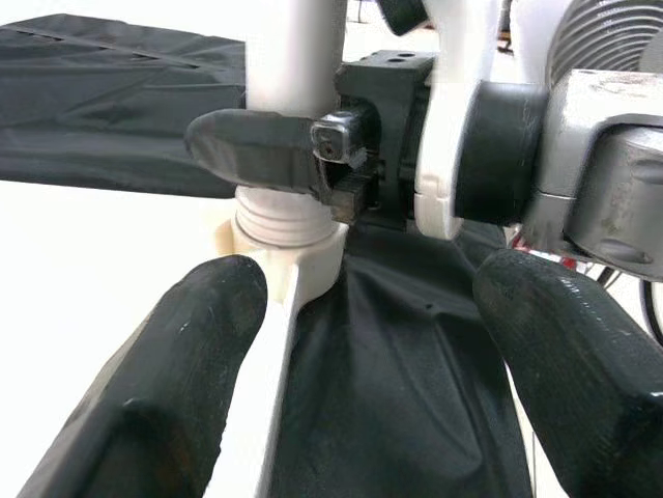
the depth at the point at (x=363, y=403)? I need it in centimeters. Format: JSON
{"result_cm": 16}
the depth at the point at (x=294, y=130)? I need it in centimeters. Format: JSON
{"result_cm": 13}
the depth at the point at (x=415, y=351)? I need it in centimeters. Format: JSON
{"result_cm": 18}
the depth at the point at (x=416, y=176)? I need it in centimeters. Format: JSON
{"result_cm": 12}
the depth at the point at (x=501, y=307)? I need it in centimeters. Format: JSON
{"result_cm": 9}
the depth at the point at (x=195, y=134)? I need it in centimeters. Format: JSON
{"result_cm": 15}
